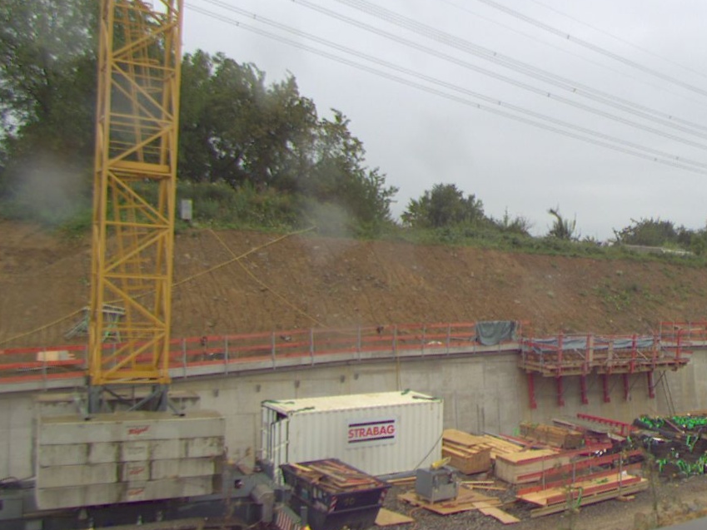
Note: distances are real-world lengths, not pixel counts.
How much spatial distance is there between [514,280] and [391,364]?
16.0 meters

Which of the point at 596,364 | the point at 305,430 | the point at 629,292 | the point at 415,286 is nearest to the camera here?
the point at 305,430

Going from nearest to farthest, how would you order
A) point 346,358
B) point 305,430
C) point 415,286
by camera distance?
point 305,430 → point 346,358 → point 415,286

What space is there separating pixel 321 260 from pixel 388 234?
252 inches

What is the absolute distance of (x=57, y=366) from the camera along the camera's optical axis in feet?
112

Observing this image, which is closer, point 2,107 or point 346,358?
point 346,358

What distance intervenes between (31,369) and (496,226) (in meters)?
45.8

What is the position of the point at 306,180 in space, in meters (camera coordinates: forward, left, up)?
(63.29, 3.15, 5.95)

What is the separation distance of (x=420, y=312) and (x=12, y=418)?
20.3 m

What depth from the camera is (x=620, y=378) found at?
45.2 metres

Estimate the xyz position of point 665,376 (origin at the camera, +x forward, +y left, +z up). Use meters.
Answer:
(46.94, -18.62, -6.40)

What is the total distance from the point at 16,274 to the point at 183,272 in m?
9.56

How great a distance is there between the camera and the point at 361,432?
94.3ft

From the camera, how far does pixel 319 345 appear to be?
39.0 m

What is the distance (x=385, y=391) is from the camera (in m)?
31.6

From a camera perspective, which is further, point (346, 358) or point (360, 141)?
point (360, 141)

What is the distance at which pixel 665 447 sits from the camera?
3158 centimetres

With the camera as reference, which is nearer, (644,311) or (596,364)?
(596,364)

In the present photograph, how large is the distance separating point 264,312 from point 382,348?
252 inches

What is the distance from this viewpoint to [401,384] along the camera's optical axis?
38207mm

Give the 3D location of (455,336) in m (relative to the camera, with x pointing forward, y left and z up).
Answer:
(43.01, -5.40, -3.59)

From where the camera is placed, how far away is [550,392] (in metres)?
42.2

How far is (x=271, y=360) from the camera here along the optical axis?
35177mm
